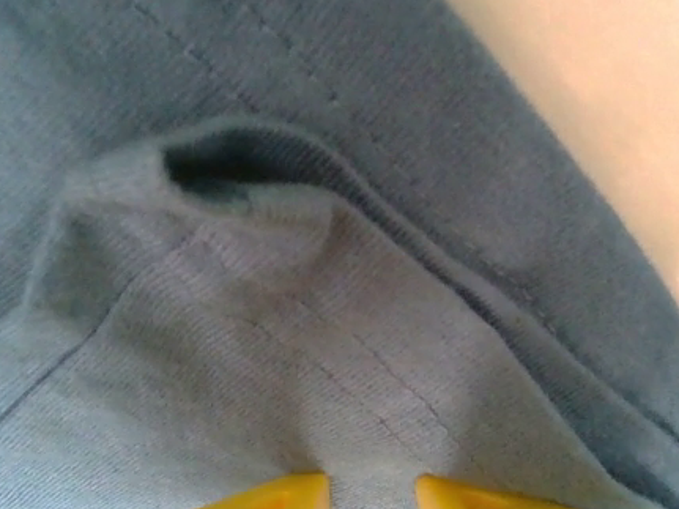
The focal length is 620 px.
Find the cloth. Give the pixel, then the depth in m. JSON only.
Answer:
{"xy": [185, 44], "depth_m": 0.063}

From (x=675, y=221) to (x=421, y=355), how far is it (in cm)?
3.3

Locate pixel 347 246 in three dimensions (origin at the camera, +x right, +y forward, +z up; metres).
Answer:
(0.001, 0.070, 0.001)

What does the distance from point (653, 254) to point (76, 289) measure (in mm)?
68

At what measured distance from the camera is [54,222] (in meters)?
0.071

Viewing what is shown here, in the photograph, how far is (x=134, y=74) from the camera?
0.214 ft

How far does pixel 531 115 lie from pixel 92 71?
0.151 ft

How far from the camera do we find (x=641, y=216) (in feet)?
0.226

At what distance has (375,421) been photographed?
0.255 ft

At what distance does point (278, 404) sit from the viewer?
7.9 centimetres

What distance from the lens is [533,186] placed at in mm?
68

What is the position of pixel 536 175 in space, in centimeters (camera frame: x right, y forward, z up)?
(2.2, 6.7, 0.9)

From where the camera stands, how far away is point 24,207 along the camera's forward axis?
0.237 feet

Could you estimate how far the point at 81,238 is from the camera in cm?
7.2

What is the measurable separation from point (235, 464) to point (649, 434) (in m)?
0.056
